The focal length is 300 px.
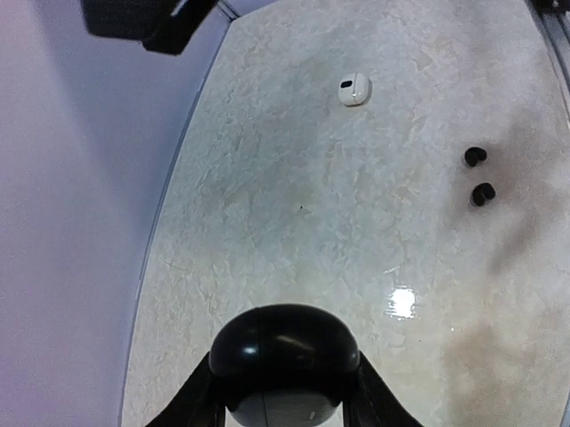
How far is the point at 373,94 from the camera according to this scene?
0.404 meters

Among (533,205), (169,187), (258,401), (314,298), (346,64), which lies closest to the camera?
(258,401)

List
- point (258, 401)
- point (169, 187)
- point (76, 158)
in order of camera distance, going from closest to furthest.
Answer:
point (258, 401) → point (76, 158) → point (169, 187)

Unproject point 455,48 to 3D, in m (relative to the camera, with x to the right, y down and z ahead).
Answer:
(0.250, -0.232, 0.348)

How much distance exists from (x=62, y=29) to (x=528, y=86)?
0.792m

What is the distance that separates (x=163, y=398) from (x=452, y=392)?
18.33 inches

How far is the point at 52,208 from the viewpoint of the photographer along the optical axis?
0.451 m

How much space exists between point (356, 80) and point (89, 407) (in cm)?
81.6

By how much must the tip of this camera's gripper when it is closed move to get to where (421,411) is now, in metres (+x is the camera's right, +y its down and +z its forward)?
(0.144, 0.157, 0.151)

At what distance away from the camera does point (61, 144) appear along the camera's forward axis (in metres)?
0.460

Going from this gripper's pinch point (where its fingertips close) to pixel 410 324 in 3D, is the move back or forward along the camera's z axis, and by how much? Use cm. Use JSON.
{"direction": "forward", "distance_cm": 19.3}

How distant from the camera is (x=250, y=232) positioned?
0.449m

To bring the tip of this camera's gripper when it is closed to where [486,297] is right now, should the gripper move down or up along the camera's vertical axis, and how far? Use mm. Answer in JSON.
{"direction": "down", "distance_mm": 37}

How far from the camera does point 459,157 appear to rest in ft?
1.014

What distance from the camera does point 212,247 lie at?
1.594 ft

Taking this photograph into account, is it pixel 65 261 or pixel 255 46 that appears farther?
pixel 255 46

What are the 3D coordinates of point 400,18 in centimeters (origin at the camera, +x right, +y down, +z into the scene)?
(20.1, -32.5, 42.0)

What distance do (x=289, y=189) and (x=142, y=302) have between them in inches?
15.31

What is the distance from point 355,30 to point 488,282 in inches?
17.92

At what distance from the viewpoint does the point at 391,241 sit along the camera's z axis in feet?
1.076

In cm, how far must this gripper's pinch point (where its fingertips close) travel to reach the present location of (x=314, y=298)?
27.5

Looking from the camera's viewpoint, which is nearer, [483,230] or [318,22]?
[483,230]

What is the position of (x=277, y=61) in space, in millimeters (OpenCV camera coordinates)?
(-10, -293, 557)

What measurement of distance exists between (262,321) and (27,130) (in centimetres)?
58.6

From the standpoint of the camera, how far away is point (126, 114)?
1.868 feet

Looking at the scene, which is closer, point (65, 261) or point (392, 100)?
point (392, 100)

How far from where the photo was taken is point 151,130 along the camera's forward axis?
2.055 ft
